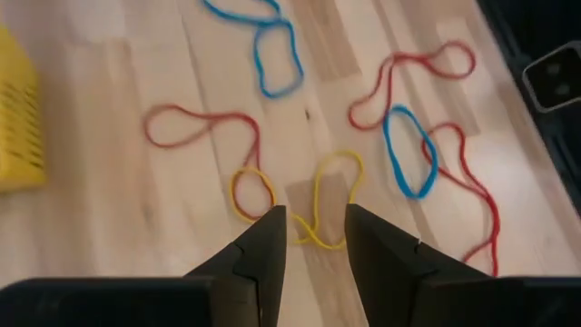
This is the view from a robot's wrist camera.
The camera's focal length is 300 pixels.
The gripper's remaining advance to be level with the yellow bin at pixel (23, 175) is 5.9 centimeters.
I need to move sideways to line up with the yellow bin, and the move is 16.6 centimeters left.
